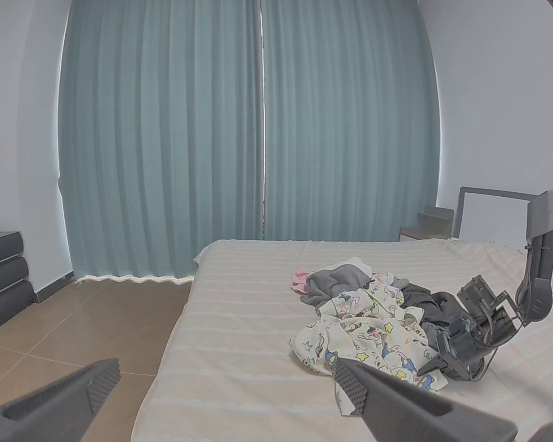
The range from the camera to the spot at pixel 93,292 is 1.38 meters.
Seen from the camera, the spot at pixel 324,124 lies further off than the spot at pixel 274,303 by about 1.10 meters.
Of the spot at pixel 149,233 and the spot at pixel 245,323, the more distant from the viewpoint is the spot at pixel 149,233.
